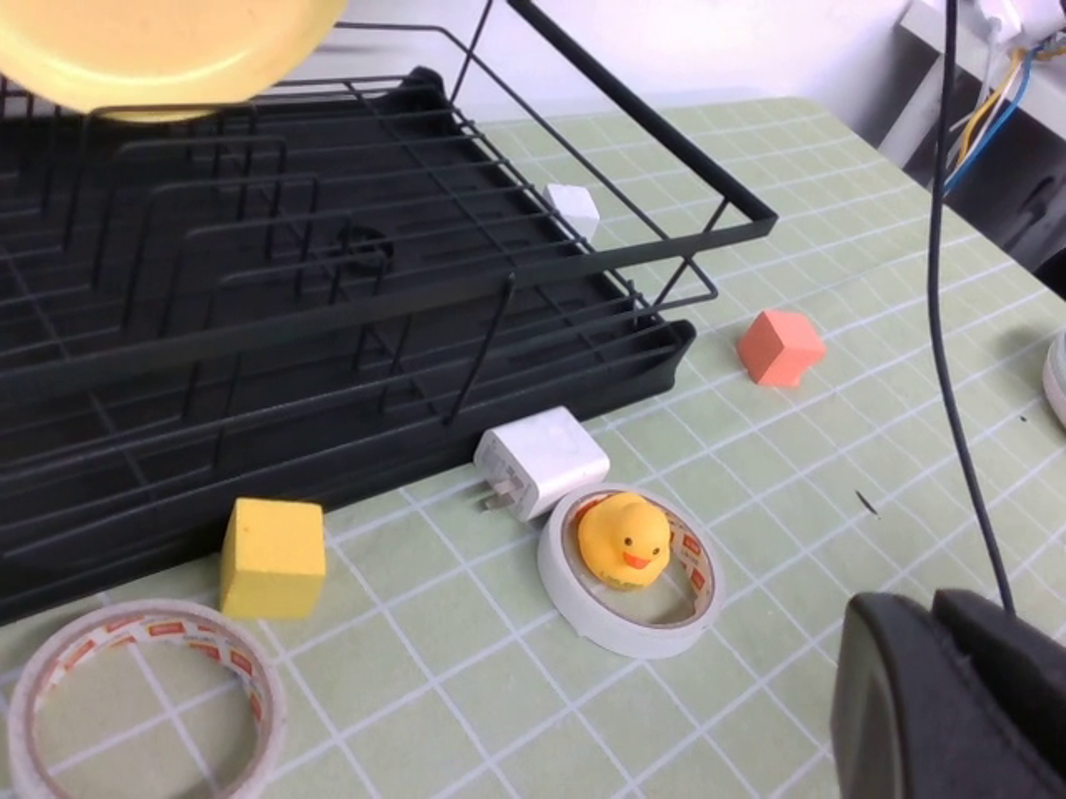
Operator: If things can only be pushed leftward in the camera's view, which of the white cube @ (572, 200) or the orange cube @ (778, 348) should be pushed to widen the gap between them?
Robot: the white cube
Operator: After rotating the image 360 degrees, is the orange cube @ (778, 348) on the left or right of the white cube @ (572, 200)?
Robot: right
